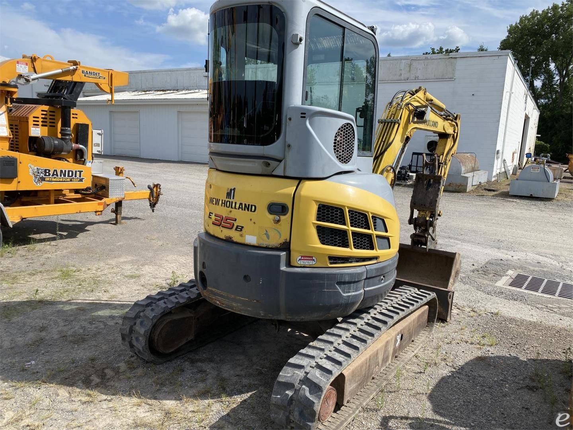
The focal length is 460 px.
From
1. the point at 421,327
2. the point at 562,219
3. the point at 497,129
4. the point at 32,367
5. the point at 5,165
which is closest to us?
the point at 32,367

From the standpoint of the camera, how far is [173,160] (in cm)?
2623

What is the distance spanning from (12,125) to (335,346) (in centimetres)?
752

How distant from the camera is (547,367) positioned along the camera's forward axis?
14.5ft

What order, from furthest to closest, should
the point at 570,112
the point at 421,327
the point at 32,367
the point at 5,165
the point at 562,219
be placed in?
the point at 570,112 > the point at 562,219 > the point at 5,165 > the point at 421,327 > the point at 32,367

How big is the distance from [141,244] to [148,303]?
13.8ft

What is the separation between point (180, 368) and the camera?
4250 millimetres

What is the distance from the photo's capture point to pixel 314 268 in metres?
3.54

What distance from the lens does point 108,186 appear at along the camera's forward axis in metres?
8.98

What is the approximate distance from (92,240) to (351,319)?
6.22 meters

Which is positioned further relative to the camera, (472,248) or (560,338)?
(472,248)

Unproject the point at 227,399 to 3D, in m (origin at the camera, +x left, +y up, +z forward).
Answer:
(0.49, -1.50, 3.77)

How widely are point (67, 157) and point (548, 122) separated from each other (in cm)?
4809

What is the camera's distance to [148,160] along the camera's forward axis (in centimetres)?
2631

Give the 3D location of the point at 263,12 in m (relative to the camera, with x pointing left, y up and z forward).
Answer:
(0.17, 1.50, 3.44)

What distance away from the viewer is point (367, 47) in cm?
413

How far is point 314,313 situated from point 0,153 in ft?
20.6

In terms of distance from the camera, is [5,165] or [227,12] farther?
[5,165]

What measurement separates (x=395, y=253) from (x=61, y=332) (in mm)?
3537

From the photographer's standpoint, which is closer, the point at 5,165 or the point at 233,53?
the point at 233,53

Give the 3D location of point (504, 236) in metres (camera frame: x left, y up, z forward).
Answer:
(-4.61, -0.46, 9.78)

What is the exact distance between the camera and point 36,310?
5363 millimetres

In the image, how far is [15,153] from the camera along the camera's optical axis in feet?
24.7
